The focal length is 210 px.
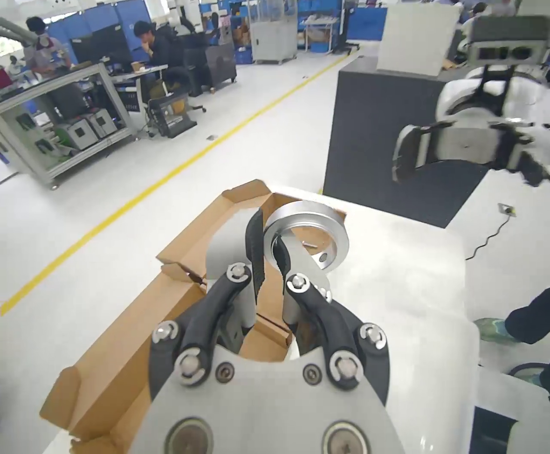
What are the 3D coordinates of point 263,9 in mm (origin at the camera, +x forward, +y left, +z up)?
(4217, 97, 4856)

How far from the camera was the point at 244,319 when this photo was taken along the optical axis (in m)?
0.093

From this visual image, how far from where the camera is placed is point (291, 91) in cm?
351.6

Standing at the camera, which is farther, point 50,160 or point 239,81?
point 239,81

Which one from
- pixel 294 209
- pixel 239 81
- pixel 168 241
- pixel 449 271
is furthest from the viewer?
pixel 239 81

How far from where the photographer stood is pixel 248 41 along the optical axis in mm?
4905

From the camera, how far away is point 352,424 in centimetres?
4.9

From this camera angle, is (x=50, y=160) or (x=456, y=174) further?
(x=50, y=160)

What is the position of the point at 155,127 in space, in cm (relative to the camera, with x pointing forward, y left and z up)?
(278.4, 155.8, 142.1)

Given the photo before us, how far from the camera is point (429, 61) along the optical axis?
770 millimetres

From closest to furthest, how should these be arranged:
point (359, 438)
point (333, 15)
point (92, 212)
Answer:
point (359, 438) → point (92, 212) → point (333, 15)

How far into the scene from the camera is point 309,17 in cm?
468.5

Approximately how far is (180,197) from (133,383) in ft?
5.477

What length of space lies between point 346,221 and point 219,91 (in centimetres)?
426.4

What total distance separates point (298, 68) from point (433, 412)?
19.173 ft

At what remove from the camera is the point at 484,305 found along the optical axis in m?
1.057

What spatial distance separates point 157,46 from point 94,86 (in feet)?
3.107

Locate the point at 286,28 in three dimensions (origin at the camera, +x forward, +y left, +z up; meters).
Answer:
(4.489, -0.425, 4.646)

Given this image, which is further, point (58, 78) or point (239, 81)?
point (239, 81)

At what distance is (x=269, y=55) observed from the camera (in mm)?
4837

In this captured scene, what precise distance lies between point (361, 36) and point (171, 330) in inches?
306.80

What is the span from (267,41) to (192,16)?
2.086 m

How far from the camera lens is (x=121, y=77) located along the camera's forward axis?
2.171 meters
